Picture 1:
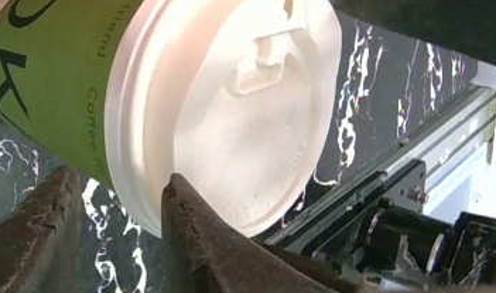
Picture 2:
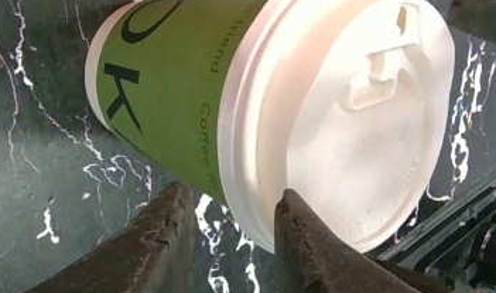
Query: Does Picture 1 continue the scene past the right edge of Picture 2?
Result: Yes.
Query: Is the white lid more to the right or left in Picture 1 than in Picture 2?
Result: Left.
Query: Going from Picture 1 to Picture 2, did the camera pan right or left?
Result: Left.
